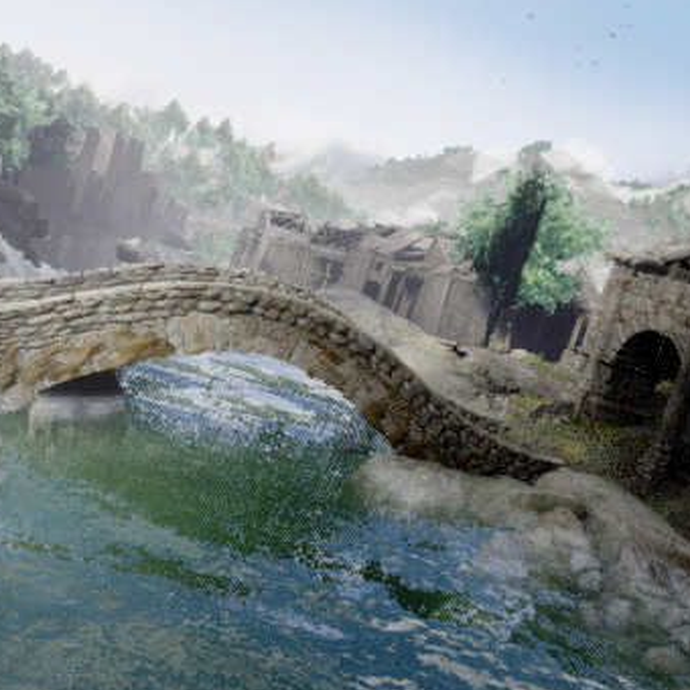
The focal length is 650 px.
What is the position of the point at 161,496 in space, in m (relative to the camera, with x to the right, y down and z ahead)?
(-4.15, 3.42, 15.97)

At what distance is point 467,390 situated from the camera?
29094mm

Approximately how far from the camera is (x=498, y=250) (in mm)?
44257

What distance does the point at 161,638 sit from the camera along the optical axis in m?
11.3

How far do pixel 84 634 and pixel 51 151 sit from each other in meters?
61.0

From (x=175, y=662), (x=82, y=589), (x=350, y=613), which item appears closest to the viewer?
(x=175, y=662)

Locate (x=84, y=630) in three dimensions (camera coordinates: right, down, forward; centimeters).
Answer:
(-396, 435, 1101)

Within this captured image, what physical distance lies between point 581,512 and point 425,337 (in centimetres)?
2079

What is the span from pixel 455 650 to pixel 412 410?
7255 millimetres

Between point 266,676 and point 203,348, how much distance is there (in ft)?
26.3

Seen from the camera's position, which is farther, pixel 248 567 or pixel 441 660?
pixel 248 567

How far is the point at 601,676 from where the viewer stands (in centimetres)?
1217

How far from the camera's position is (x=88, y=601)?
11.7 metres

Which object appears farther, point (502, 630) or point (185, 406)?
point (185, 406)

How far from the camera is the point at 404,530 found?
16.6m

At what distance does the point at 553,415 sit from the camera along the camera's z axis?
25.9 metres

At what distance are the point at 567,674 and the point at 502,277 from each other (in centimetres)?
3292

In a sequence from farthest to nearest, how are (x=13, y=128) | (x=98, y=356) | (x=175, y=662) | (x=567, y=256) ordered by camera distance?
(x=13, y=128), (x=567, y=256), (x=98, y=356), (x=175, y=662)

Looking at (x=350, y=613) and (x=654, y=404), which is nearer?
(x=350, y=613)

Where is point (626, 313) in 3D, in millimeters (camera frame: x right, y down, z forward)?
(11336, -1289, 25043)

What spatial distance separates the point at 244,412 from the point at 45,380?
27.9 feet

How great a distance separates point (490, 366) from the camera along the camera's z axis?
36.0 metres

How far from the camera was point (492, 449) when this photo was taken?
19.7m
